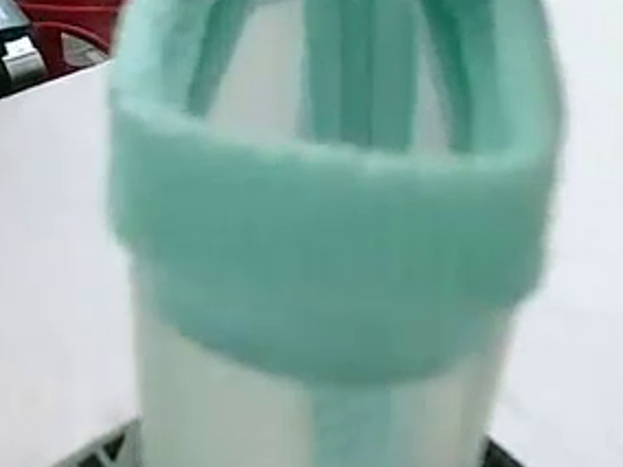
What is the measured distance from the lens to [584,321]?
14.89 inches

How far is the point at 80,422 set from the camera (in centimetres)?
32.6

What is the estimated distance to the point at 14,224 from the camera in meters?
0.41

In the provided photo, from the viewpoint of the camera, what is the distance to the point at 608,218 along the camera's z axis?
42.8cm

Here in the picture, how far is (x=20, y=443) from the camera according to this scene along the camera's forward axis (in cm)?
31.8

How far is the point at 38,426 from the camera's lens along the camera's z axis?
324 mm

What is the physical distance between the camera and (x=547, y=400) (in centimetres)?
34.7

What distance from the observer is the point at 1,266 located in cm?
38.6

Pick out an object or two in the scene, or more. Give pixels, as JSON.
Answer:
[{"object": "pouch", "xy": [325, 226]}]
